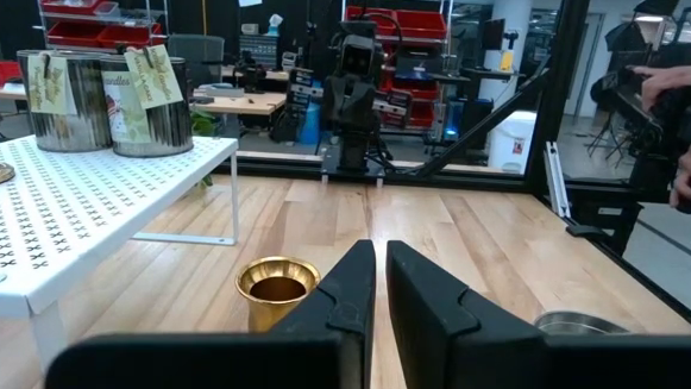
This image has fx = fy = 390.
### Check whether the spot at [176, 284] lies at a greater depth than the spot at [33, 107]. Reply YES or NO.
YES

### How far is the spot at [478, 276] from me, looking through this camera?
0.462 m

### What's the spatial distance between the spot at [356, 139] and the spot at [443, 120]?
3.881 m

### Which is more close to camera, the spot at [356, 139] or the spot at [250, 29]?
The spot at [356, 139]

